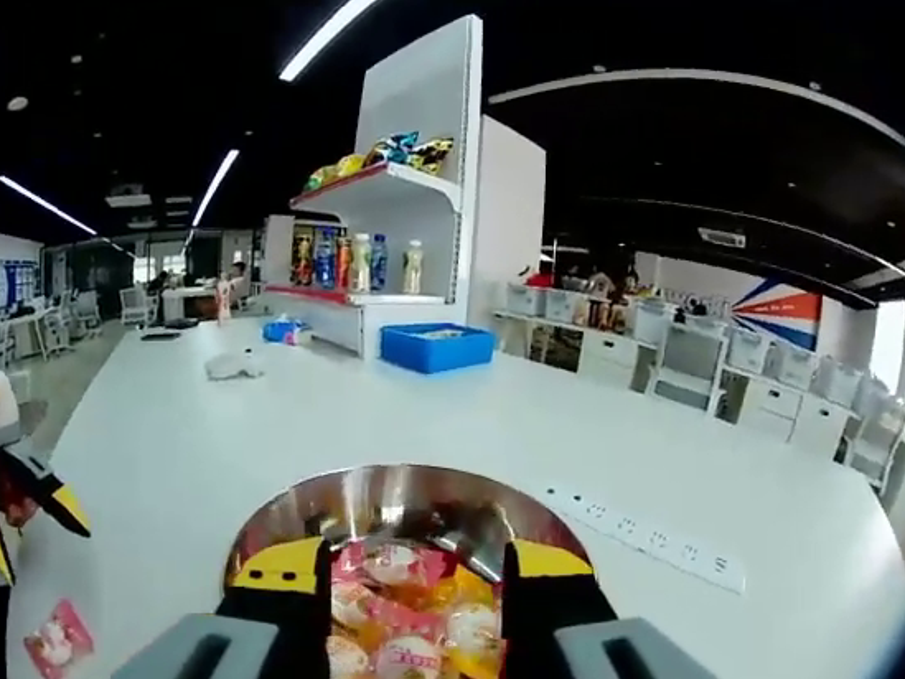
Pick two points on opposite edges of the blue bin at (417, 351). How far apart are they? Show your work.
Actual size ≈ 31.0 cm
Edges: (381, 348), (493, 348)
Size in the image = 493 − 381 = 112 px
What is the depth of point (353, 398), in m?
0.639
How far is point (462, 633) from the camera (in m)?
0.146
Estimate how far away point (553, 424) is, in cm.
57.7
